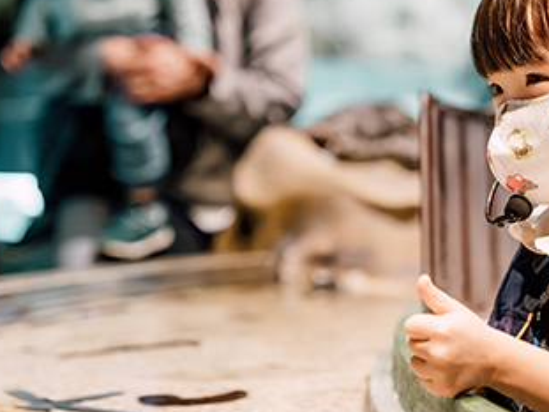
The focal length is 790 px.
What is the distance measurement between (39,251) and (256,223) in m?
1.12

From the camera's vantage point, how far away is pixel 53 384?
1.63 meters

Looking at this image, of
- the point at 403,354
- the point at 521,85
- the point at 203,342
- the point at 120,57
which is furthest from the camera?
the point at 120,57

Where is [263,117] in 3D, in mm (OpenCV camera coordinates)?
(-58, -473, 4264)

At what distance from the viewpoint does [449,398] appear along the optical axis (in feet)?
2.71

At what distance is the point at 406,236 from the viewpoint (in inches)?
151

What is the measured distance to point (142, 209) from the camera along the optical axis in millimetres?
4148

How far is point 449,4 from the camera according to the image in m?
4.73

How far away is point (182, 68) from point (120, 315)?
1777mm

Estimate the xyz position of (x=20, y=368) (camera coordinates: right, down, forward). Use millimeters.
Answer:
(-580, 371, 1798)

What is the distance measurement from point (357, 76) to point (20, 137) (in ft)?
6.35

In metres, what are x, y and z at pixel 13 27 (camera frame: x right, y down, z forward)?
(-1.38, -0.94, 4.17)

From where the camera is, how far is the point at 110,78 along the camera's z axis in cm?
402

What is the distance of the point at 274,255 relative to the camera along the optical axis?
3.91 m

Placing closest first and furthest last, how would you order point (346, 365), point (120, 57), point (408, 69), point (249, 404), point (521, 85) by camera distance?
point (521, 85) → point (249, 404) → point (346, 365) → point (120, 57) → point (408, 69)

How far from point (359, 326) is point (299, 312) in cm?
37

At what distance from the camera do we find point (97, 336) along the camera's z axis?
2244 mm

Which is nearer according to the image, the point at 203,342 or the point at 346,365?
the point at 346,365

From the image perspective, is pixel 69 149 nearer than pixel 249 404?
No

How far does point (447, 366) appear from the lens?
2.45 ft

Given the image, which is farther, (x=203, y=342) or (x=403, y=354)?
(x=203, y=342)

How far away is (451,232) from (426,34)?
11.7 feet

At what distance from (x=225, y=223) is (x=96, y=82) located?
1.00m
